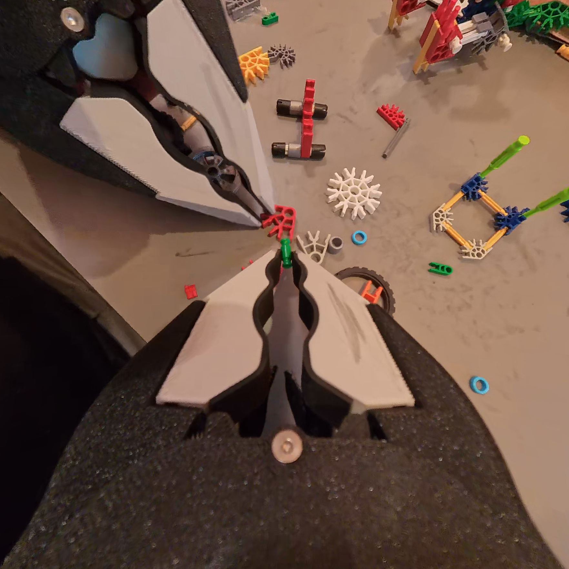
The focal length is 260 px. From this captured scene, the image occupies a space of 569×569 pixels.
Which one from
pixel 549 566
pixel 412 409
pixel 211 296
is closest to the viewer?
pixel 549 566

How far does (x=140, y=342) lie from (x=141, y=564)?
0.762ft

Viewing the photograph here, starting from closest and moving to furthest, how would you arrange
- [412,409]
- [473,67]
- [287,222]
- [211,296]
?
[412,409]
[211,296]
[287,222]
[473,67]

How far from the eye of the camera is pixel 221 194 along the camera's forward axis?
14.4 cm

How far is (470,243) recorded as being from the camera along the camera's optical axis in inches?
6.80

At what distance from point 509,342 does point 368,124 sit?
183 millimetres

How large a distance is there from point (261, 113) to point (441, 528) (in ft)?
0.775

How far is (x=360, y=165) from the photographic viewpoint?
0.190 m

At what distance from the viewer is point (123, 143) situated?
0.364 feet

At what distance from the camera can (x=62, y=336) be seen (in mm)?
195

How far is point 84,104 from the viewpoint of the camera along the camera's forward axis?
0.099 metres

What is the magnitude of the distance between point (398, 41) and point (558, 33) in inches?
5.48

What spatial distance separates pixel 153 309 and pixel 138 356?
92 millimetres

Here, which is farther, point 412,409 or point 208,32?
point 208,32

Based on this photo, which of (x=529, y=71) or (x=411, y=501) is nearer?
(x=411, y=501)

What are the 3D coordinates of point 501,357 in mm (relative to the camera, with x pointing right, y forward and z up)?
(134, 159, -45)

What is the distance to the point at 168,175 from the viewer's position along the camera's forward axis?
0.125m

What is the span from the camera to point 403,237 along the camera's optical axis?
0.177 metres

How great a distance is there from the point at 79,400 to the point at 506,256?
0.988 ft

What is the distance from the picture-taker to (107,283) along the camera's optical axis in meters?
0.162

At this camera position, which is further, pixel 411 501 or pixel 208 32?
pixel 208 32

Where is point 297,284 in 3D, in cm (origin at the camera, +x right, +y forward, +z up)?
(0.7, 13.3, 0.1)

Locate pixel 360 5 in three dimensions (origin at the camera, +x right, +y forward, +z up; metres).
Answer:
(0.070, 0.231, 0.255)
